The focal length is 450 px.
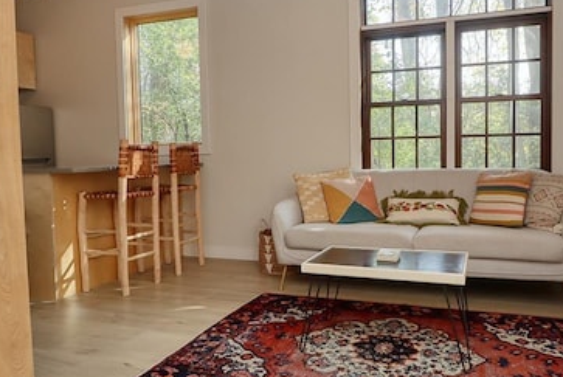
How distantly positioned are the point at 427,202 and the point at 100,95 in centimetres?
362

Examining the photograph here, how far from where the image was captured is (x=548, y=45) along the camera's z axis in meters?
3.30

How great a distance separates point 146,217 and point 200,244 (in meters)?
0.55

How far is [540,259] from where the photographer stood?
102 inches

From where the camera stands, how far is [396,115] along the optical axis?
12.6 ft

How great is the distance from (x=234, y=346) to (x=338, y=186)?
159 centimetres

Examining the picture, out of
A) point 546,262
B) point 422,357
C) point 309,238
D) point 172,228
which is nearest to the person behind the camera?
point 422,357

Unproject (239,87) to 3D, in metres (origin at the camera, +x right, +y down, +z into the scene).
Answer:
(-0.38, -0.95, 4.30)

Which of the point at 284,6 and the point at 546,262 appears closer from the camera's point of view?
the point at 546,262

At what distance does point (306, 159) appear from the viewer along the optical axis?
4.07m

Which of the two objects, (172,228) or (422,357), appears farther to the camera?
(172,228)

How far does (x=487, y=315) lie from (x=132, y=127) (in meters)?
3.89

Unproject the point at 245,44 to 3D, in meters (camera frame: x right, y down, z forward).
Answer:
(-0.32, -1.35, 4.25)

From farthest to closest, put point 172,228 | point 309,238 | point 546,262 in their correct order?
point 172,228
point 309,238
point 546,262

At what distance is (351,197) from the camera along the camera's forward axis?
3450 mm

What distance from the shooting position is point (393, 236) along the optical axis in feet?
9.68

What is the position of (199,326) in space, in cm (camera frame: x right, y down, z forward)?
(-46, 80, 266)

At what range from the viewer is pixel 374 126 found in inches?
155

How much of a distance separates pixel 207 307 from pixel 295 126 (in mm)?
1849

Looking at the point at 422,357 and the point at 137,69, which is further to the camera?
the point at 137,69

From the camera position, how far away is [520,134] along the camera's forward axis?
3.47m

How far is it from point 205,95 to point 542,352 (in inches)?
139

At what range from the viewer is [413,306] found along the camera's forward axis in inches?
112
